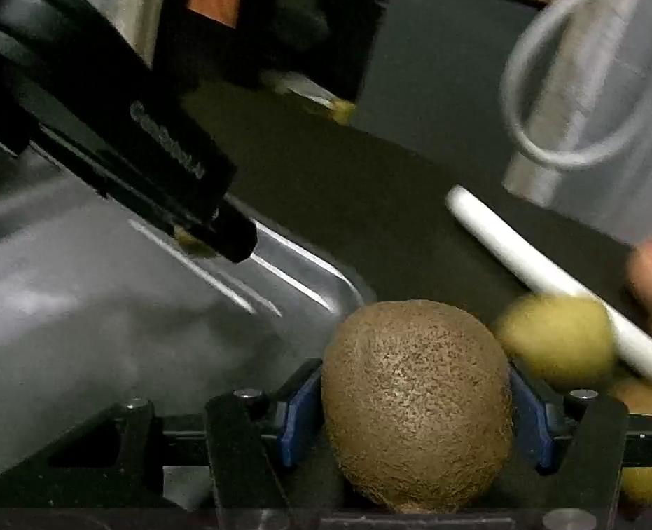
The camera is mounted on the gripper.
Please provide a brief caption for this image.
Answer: A robotic gripper is positioned around a brown, fuzzy fruit.
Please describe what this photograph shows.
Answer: A gripper's jaws surround a fuzzy brown fruit beside a shiny grey tray, with a white rod, other rounded items and a black device with pale lettering also in view on a dark surface.
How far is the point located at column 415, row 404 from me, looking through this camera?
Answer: ~11.8 cm
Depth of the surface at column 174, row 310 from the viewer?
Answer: ~25.5 cm
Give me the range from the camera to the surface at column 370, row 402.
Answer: ~12.2 cm
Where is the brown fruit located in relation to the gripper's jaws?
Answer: Between the two jaws
